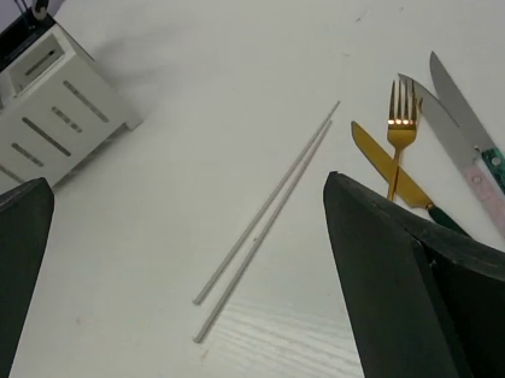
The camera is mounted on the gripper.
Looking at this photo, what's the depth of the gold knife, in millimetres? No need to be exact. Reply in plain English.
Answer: The gold knife lies at roughly 372 millimeters from the camera.
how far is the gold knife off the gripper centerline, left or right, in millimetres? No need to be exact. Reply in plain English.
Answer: In the left-right direction, the gold knife is displaced from the claw by 167 millimeters to the right.
